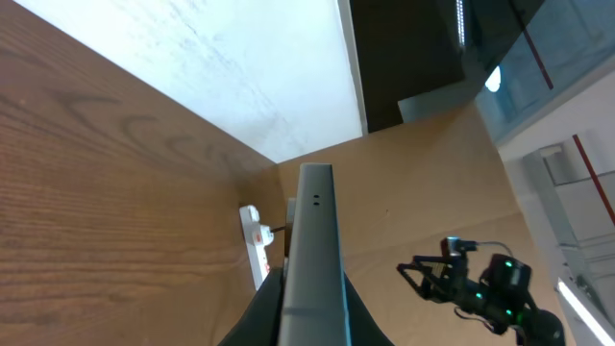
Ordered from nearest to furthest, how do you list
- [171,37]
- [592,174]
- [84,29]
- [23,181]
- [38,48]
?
1. [23,181]
2. [38,48]
3. [84,29]
4. [171,37]
5. [592,174]

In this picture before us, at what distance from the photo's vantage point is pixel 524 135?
2258mm

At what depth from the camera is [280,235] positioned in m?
1.068

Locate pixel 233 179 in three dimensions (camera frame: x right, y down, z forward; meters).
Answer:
(-0.198, 0.016, 0.811)

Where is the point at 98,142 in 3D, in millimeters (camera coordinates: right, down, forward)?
(-280, -40, 409)

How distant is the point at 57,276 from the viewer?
310mm

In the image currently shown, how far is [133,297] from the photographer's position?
392mm

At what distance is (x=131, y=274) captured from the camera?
39.9cm

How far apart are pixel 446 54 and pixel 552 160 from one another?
2712 mm

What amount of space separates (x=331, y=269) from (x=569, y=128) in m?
2.971

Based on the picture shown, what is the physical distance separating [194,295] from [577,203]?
3.242m

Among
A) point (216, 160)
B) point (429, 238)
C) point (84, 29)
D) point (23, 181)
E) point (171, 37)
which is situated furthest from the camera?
point (429, 238)

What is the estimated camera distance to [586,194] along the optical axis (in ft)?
8.345

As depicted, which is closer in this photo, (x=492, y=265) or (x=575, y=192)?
(x=492, y=265)

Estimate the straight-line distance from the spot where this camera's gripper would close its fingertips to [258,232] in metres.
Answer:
0.677

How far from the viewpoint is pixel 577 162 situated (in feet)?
8.538

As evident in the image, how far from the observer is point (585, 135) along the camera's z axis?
2532 mm

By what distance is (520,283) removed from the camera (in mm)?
575

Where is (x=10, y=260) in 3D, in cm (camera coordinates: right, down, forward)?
(-26.7, 7.8, 27.5)

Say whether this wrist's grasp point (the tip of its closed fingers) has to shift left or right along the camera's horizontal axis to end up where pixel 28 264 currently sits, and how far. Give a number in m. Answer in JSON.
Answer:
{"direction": "left", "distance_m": 0.262}

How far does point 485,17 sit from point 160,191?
0.807 m

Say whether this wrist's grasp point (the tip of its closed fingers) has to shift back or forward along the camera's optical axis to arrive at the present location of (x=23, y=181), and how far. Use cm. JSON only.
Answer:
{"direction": "forward", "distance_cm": 20.8}

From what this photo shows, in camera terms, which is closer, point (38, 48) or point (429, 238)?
point (38, 48)

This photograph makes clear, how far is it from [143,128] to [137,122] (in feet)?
0.043

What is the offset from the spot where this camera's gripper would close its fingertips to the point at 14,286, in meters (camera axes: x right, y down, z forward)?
(-0.260, 0.067, 0.178)

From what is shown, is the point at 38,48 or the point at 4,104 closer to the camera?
the point at 4,104

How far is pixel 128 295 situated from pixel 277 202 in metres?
0.749
